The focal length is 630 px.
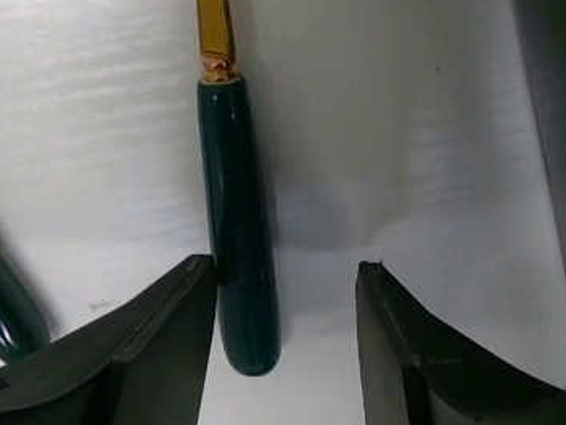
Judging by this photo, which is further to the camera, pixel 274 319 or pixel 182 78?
pixel 274 319

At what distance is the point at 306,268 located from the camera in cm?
16.3

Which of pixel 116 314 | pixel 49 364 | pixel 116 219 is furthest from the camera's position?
pixel 116 219

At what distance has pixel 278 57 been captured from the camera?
134 millimetres

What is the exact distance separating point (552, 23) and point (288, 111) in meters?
0.058

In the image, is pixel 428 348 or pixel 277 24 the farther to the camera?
pixel 277 24

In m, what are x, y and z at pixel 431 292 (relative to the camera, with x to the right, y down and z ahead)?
(0.039, 0.021, 0.166)

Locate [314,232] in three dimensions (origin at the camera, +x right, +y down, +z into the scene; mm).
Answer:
(8, 5, 157)

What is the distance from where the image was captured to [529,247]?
0.516 ft

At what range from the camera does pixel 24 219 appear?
0.158 metres

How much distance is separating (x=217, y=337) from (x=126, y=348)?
88 millimetres

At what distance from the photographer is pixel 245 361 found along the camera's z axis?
169 mm

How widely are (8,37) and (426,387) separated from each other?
11.2cm

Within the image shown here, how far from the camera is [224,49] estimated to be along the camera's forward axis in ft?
0.425

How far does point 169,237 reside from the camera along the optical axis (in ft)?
0.523

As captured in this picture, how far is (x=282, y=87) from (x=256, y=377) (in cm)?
8.9

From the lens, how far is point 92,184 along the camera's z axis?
0.499 ft
